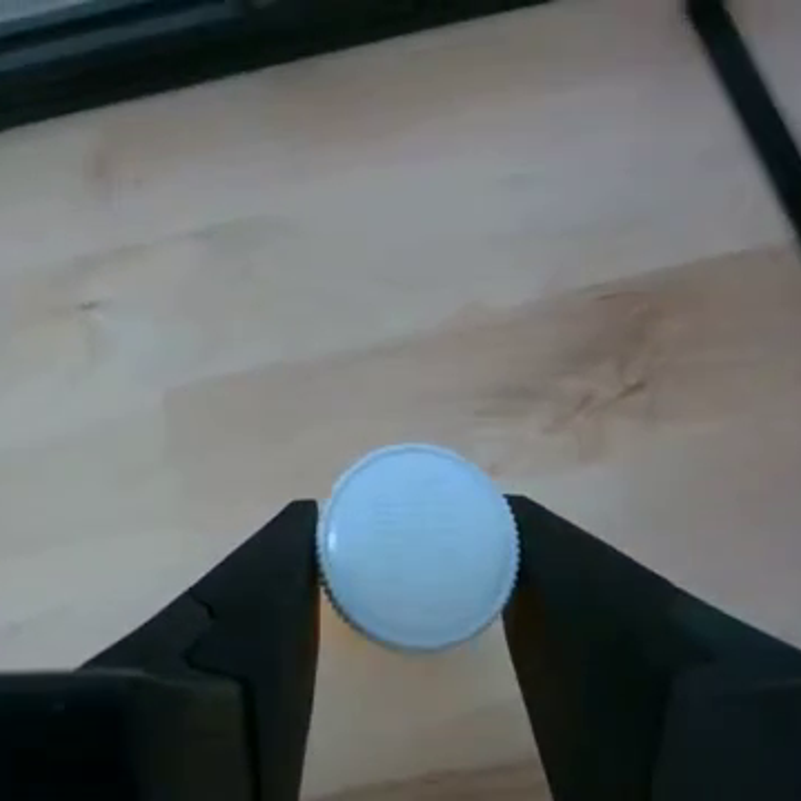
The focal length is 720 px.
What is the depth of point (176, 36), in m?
0.208
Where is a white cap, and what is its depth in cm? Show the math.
Position in the image: (417, 537)
Opposite edges: (417, 446), (417, 650)
Span in pixels = 650 - 446 = 204 px
Physical span ≈ 2.5 cm
Distance = focal length * physical span / span in pixels = 720 * 2.5 / 204 = 8.8 cm
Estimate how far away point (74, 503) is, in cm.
17.4
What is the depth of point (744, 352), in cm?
17.5
